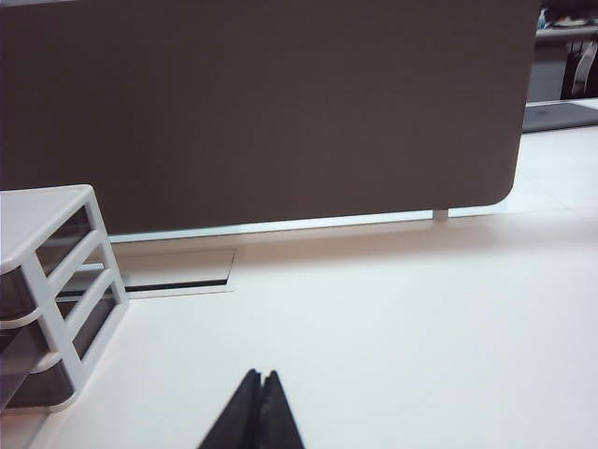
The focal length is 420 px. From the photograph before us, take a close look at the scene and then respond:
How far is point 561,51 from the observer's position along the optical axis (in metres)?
3.968

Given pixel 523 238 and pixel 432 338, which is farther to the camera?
pixel 523 238

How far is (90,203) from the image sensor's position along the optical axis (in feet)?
1.479

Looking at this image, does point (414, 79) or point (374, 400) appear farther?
point (414, 79)

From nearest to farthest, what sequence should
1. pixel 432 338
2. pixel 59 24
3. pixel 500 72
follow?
pixel 432 338, pixel 59 24, pixel 500 72

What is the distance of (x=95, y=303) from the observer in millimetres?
450

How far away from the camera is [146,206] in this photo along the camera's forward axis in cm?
62.4

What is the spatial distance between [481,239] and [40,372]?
544 mm

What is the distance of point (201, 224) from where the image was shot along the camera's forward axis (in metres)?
0.644

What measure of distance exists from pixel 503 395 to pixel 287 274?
0.940 ft

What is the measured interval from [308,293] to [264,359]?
0.381 ft

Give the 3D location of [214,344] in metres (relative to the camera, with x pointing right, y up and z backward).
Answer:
(-0.096, -0.130, -0.454)

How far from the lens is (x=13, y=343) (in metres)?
0.339

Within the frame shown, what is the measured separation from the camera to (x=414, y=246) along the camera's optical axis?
60.2cm

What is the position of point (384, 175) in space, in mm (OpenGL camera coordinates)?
(115, 69, -612)

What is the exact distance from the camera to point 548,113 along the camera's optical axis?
115.9cm

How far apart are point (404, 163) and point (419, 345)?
27.2 centimetres
